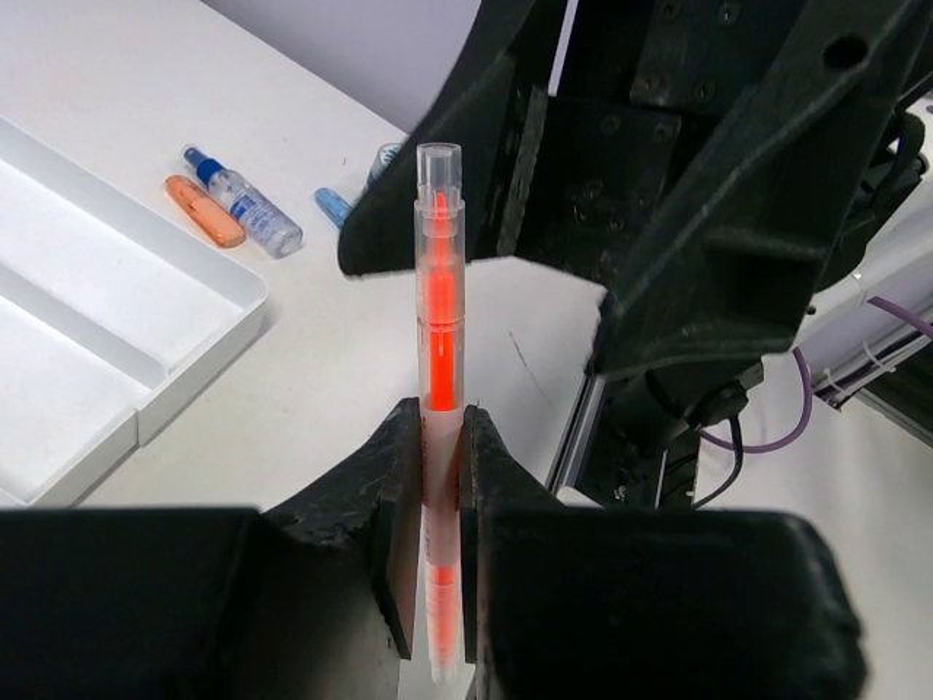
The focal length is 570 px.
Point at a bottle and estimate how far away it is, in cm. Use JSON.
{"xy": [267, 225], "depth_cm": 47.9}
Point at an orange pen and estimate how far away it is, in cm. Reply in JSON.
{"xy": [196, 203], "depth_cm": 47.5}
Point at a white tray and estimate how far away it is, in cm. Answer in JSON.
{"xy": [124, 312], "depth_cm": 39.5}
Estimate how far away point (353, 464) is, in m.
0.101
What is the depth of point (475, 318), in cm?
54.6
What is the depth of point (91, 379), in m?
0.356
